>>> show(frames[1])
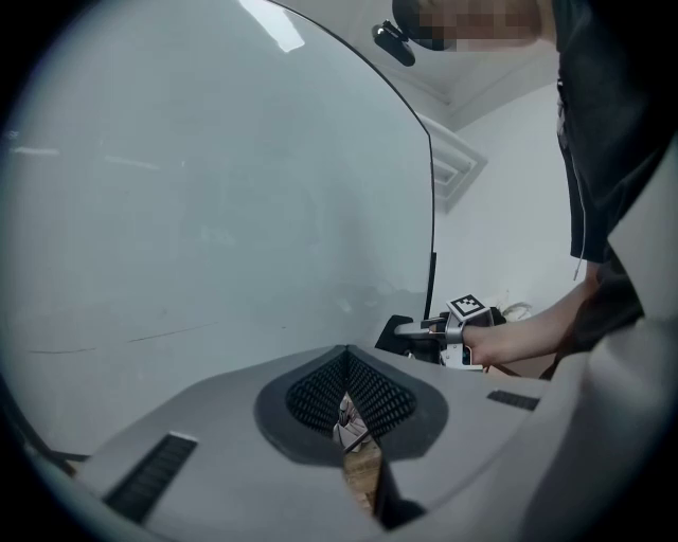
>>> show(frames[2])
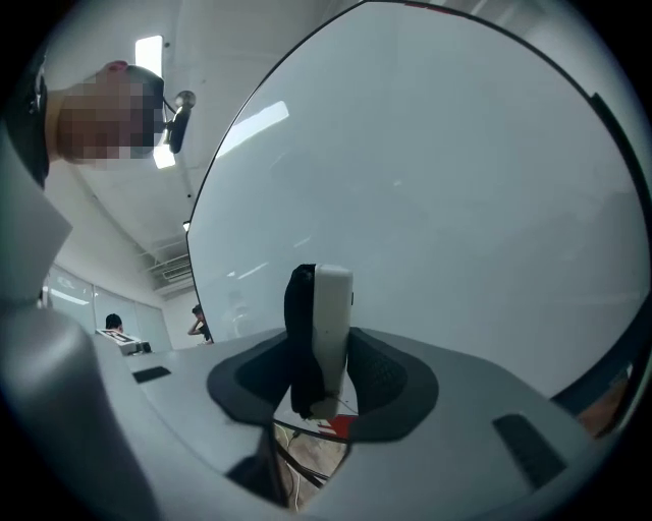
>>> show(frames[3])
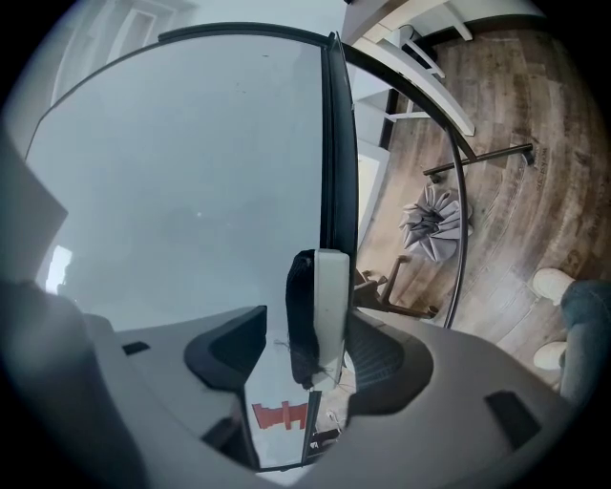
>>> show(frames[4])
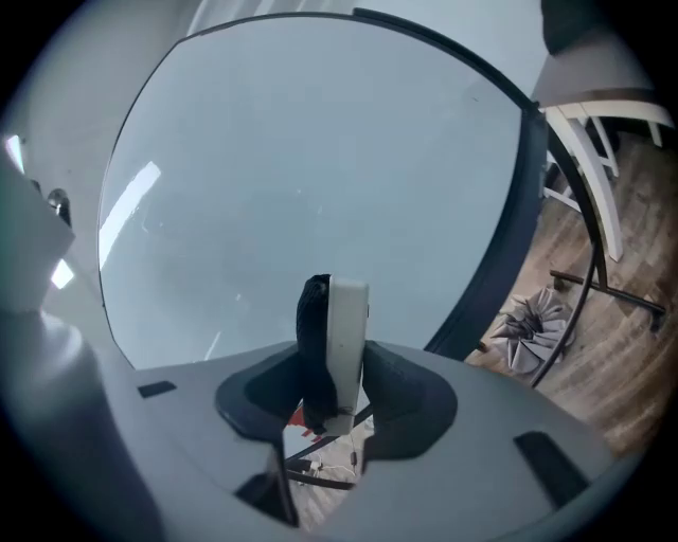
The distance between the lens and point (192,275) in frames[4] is 0.212 meters.
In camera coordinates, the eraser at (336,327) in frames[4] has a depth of 0.086 meters.
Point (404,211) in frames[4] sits 0.171 meters from the camera.
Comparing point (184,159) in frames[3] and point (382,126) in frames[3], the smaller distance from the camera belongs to point (184,159) in frames[3].
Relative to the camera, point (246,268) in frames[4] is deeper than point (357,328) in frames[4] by 0.110 meters.
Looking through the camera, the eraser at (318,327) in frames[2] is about 0.086 meters away.
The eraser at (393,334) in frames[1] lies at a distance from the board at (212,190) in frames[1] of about 0.389 meters.
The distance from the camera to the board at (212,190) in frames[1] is 0.142 meters.
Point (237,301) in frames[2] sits 0.353 meters from the camera.
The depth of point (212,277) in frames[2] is 0.447 meters.
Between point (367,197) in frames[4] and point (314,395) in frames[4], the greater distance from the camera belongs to point (367,197) in frames[4].
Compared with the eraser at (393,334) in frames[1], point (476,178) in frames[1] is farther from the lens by 0.779 meters.
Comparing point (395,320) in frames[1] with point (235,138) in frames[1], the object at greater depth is point (395,320) in frames[1].
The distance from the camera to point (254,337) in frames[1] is 0.196 meters.
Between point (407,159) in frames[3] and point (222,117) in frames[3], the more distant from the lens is point (407,159) in frames[3].
